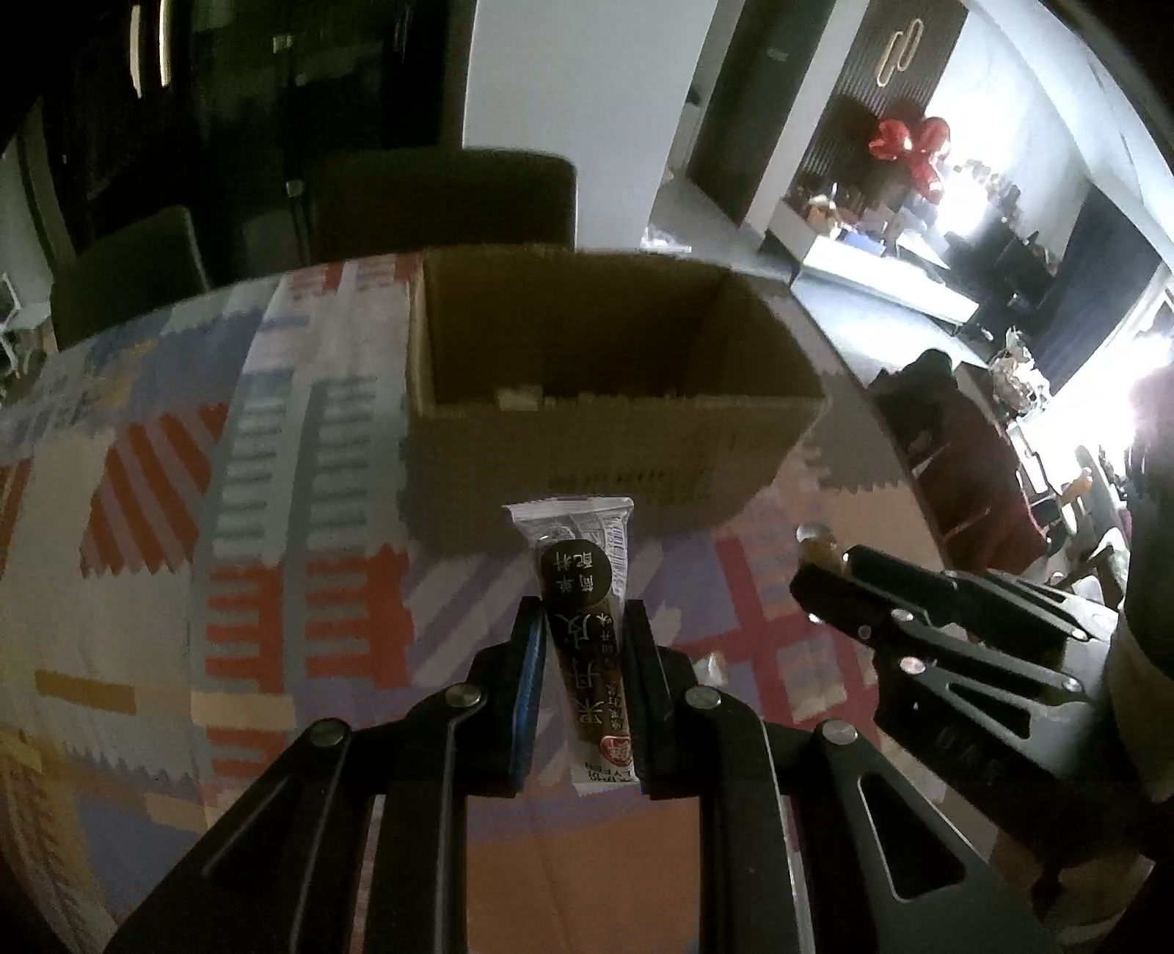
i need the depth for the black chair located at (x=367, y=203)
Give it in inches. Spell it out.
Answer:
Eighteen inches.
